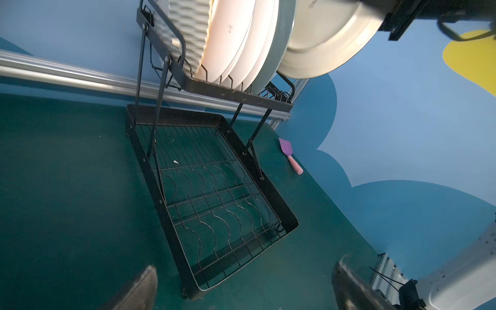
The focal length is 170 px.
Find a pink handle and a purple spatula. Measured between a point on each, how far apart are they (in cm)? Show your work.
Pink handle: at (295, 165), depth ≈ 69.8 cm
Purple spatula: at (286, 147), depth ≈ 76.2 cm
Difference across the image ≈ 7.5 cm
Depth difference = 76.2 − 69.8 = 6.4 cm
Total distance = √(difference across the image² + depth difference²) = √(7.5² + 6.4²) = 9.9 cm
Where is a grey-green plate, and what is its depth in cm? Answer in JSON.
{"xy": [286, 14], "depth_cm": 23.3}
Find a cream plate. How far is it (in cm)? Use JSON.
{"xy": [336, 26], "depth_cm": 25.5}
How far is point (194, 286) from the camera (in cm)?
23.8
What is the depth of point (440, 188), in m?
0.54
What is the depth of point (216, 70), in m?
0.23
